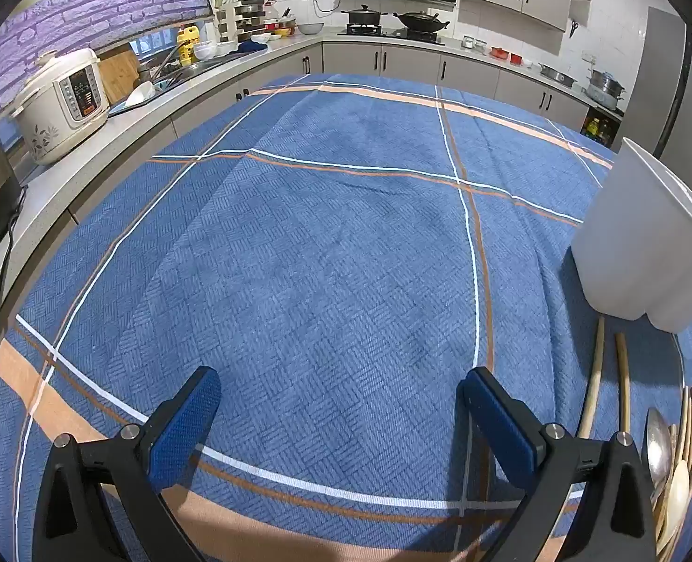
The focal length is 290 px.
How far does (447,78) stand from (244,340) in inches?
81.08

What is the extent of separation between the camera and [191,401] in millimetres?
81

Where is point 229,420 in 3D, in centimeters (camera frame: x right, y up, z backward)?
(-4.6, -5.5, -9.7)

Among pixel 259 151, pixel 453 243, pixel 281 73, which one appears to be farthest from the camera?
pixel 281 73

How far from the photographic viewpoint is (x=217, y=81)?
2.119 feet

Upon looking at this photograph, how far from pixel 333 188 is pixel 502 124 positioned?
0.946 ft

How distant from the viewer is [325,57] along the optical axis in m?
1.501

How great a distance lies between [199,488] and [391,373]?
0.093 meters

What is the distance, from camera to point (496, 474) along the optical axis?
0.273 feet

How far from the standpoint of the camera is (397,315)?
12.8cm

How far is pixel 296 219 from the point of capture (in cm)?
16.4

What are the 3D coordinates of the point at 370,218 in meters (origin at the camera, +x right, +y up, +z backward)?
(0.014, 0.037, -0.166)

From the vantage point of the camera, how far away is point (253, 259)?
0.145 m

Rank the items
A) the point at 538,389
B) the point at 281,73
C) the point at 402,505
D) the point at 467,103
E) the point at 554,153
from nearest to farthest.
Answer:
the point at 402,505, the point at 538,389, the point at 554,153, the point at 467,103, the point at 281,73

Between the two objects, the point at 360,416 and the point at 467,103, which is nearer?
the point at 360,416

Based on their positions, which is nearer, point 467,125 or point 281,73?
point 467,125

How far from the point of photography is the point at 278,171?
19.7 centimetres

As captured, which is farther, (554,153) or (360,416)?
(554,153)

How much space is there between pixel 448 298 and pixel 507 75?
209.0 cm

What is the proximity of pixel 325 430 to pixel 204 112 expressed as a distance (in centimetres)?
87.3

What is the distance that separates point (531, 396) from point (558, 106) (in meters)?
2.291

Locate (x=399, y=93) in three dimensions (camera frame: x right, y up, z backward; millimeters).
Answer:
(75, 262, -335)

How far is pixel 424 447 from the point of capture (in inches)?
3.66
